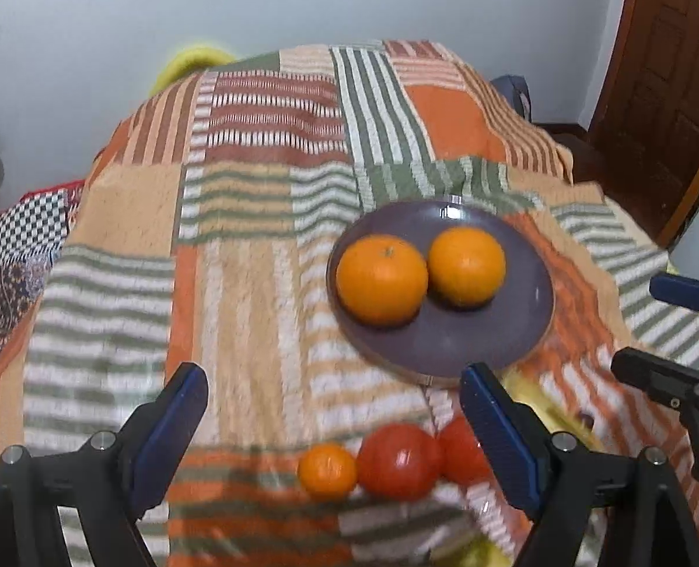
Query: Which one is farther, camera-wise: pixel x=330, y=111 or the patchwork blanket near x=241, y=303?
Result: Pixel x=330, y=111 is further away.
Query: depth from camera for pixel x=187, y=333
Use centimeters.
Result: Pixel x=187, y=333 sits about 26.6 centimeters away.
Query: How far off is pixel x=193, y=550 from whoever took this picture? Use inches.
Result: I'd say 6.0 inches.
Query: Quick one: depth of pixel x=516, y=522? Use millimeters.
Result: Close to 167 millimeters.
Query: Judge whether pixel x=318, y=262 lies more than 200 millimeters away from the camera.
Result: yes
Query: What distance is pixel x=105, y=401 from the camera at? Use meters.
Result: The depth is 0.209 meters.
